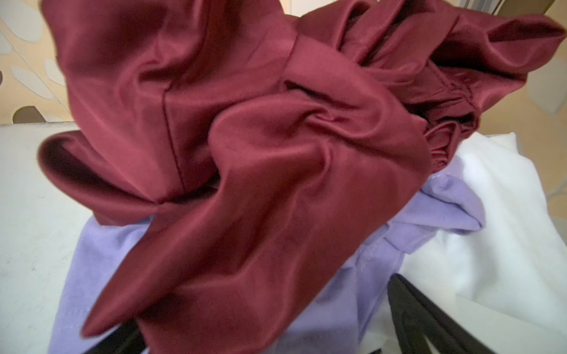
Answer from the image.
**Question:** Does the maroon cloth seen at (x=319, y=86) lie left or right of the jaws?
**Answer:** Right

**Question:** Would moving the gripper 1 cm in its pointing direction leave it still before the maroon cloth seen at (x=319, y=86)? Reply YES or NO.
**Answer:** YES

**Question:** How far is the maroon cloth seen at (x=319, y=86) displaced vertically from the end effector's aim, in the end effector frame?
**Answer:** Up by 8.1 cm

